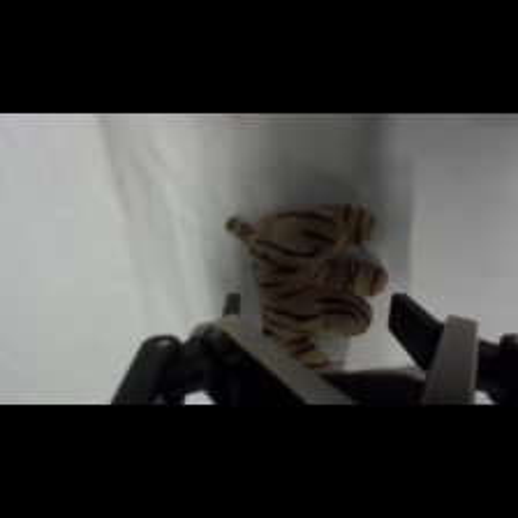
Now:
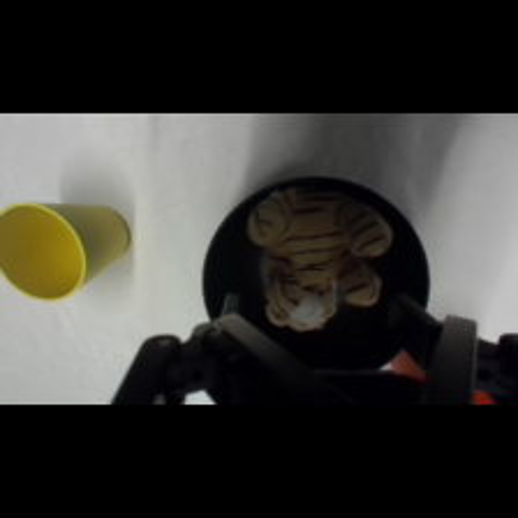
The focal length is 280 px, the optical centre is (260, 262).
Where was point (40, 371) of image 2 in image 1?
[135, 278]
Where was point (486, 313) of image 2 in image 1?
out of view
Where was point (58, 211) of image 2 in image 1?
out of view
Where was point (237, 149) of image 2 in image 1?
out of view
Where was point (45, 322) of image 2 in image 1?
[130, 189]
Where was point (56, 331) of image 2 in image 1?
[149, 200]
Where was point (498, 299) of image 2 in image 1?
out of view
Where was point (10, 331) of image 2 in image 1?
[82, 223]
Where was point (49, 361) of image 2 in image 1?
[147, 257]
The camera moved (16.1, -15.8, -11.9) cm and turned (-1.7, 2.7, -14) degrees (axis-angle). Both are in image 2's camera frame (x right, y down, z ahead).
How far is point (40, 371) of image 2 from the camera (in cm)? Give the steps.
Match in image 1: (135, 278)
Lens distortion: small
Corrected for the turn = (135, 278) rotated by (1.7, -2.7, 14) degrees = (120, 237)
Disparity in y = 237 - 371 = -134 px
Pixels from centre = 237 - 262 = -25 px
Depth = (focal length * move down - pixels from centre * move ahead) / disparity = (280 * (-15.8) - (-25) * (-11.9)) / (-134) = (-4424 - 297.5) / (-134) = -4721.5 / (-134) = 35.2 cm
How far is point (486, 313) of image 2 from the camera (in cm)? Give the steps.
Match in image 1: out of view, so can't triangulate
Depth by eye ~ 27.4 cm
